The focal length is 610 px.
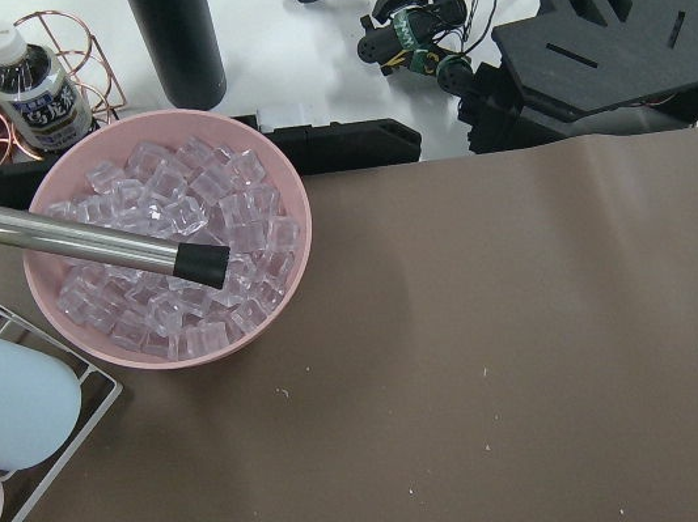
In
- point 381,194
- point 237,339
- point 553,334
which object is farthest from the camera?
point 381,194

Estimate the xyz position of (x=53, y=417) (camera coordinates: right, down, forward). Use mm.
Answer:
(-180, 96, 373)

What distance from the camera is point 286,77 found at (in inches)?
28.56

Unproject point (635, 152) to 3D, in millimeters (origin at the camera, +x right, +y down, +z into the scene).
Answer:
(278, -106, 585)

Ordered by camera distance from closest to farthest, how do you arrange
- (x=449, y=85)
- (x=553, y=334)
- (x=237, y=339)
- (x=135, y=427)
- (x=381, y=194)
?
(x=237, y=339)
(x=135, y=427)
(x=553, y=334)
(x=381, y=194)
(x=449, y=85)

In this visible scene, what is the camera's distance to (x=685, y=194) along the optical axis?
1.872ft

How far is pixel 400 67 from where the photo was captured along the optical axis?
2.419ft

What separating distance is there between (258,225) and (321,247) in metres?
0.075

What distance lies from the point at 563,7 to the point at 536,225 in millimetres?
243

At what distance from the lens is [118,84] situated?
669 millimetres

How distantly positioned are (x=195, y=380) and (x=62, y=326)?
12.0 cm

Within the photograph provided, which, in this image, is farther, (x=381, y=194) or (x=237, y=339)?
(x=381, y=194)

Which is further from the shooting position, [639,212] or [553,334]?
[639,212]

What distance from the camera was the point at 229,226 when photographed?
479mm

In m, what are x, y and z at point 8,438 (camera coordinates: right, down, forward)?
(-0.195, 0.102, 0.352)

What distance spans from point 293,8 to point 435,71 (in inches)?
8.00

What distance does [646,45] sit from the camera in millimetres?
609

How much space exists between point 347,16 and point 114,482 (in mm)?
585

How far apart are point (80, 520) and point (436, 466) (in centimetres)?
26.9

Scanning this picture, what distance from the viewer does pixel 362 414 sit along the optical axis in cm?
48.5

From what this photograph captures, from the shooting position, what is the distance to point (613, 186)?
57.0 centimetres

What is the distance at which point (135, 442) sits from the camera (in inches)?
18.54

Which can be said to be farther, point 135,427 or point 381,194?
point 381,194
